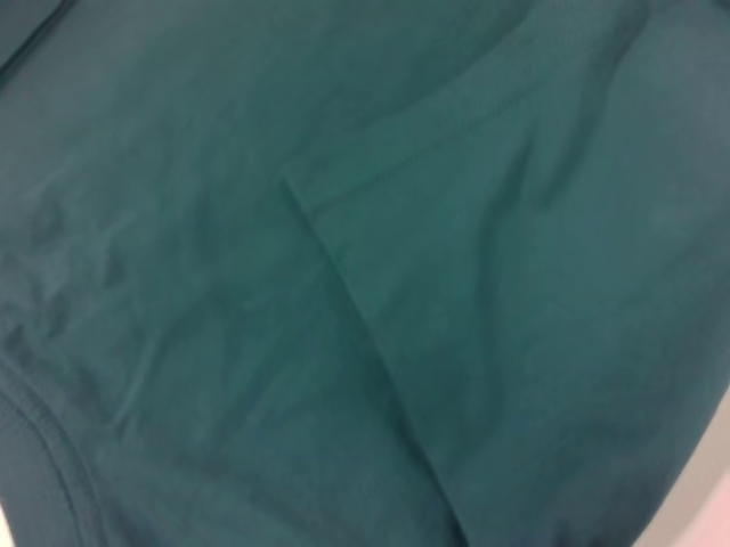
**What is the distance between the camera and the spot at (x=202, y=33), in inches?**
11.2 inches

**Where along the depth axis is the spot at (x=436, y=398), counting from the camera, in inches?**
8.9 inches

**What's the depth of the spot at (x=649, y=403) in this frame, in inches?**
8.7 inches

